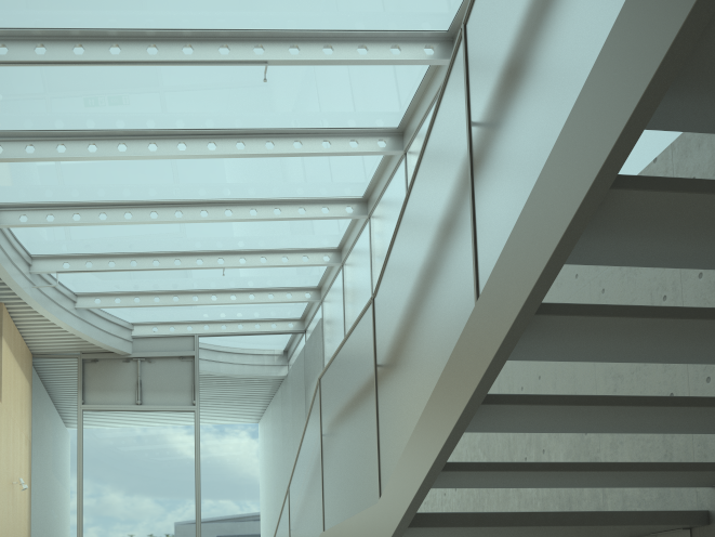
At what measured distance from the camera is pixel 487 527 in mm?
4086

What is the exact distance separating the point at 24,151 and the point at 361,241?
176 inches

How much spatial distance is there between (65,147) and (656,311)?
8.17 m

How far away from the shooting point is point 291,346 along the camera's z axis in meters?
16.6

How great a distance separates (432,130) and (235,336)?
13.0 m

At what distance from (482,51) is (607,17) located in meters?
0.88

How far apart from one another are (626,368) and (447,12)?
432cm

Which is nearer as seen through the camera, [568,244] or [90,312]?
[568,244]

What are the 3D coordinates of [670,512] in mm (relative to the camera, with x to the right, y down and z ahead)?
(1475, 1127, 4266)

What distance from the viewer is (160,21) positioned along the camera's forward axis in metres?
8.16

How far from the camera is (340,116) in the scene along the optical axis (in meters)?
10.0

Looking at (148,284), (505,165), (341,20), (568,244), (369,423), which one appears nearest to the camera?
(568,244)

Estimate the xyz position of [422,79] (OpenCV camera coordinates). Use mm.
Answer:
(601, -1717, 9563)

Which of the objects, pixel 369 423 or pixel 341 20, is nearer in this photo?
pixel 369 423

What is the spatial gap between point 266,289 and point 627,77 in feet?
42.5

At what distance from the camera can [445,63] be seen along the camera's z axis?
890 centimetres

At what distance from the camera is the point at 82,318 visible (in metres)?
14.5

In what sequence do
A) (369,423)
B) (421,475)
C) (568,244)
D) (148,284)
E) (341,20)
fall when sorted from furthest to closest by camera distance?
(148,284) → (341,20) → (369,423) → (421,475) → (568,244)

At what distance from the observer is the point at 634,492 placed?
196 inches

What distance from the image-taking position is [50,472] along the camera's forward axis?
14883 millimetres

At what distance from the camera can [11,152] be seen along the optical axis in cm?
954

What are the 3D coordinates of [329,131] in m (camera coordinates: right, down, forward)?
(-0.31, -1.36, 10.28)

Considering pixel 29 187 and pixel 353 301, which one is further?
pixel 353 301
